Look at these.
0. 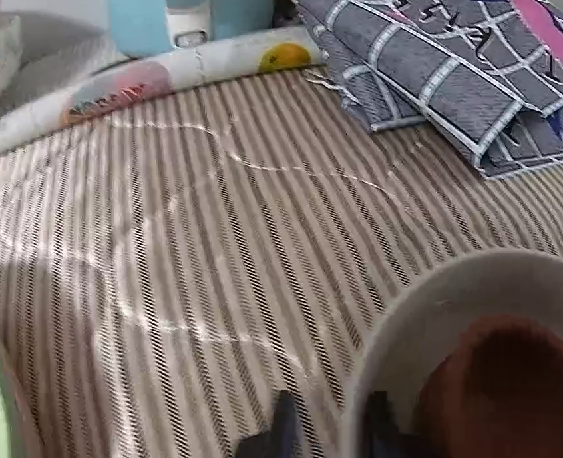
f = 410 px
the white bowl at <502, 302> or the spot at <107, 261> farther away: The spot at <107, 261>
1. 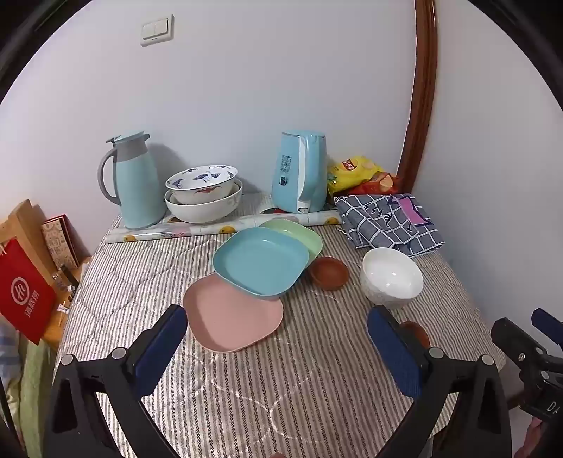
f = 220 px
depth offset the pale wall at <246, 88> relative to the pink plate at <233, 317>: 134 mm
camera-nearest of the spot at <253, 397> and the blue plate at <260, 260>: The spot at <253, 397>
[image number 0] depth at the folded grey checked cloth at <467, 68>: 196 mm
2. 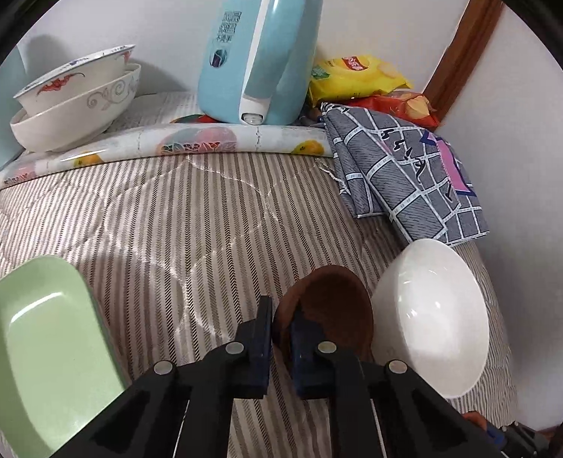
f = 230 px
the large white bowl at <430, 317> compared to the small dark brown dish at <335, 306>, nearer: The small dark brown dish
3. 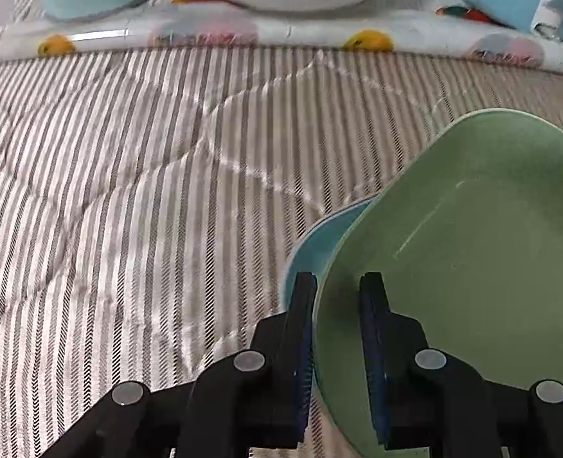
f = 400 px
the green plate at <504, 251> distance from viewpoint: 139 mm
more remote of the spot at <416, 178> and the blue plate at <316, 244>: The blue plate at <316, 244>
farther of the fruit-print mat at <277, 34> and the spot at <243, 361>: The fruit-print mat at <277, 34>
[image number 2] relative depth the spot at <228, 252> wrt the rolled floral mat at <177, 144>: -31 mm
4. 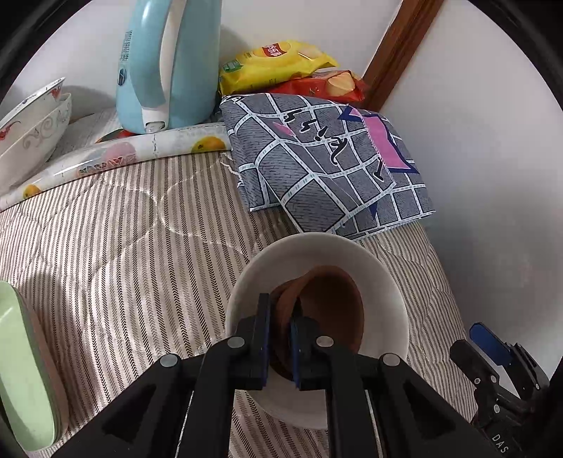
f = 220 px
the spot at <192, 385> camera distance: 62 mm
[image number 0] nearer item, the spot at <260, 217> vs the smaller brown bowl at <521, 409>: The smaller brown bowl at <521, 409>
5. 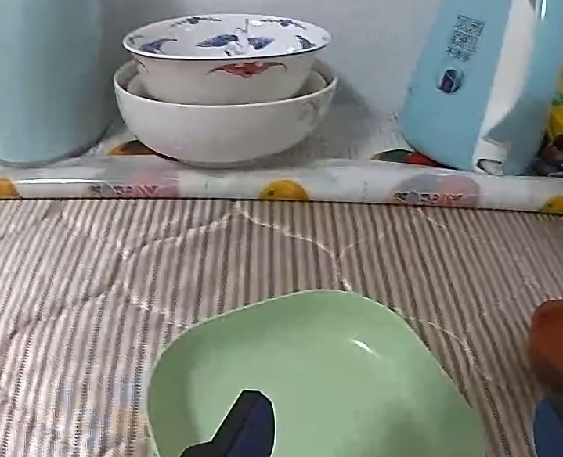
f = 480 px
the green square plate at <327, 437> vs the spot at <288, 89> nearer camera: The green square plate at <327, 437>
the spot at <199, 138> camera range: 354 mm
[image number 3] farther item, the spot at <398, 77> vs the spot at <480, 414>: The spot at <398, 77>
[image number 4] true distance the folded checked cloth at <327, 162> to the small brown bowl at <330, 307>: 151 mm
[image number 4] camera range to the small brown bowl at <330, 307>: 137 mm
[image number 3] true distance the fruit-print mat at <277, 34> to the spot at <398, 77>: 95 mm
